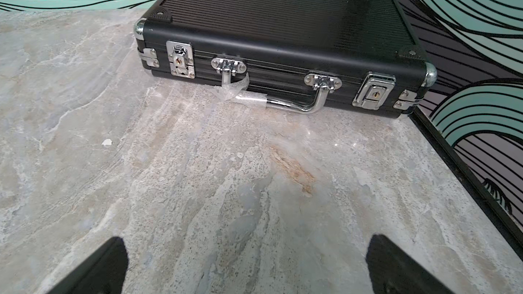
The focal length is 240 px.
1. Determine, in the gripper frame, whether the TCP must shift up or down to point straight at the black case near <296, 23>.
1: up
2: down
1
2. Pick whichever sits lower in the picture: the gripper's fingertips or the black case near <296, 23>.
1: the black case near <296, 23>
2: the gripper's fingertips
2
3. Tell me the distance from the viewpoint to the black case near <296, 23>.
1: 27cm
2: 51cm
1
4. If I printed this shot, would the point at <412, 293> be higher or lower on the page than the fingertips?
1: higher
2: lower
2
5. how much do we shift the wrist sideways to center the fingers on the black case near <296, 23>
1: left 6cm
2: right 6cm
2
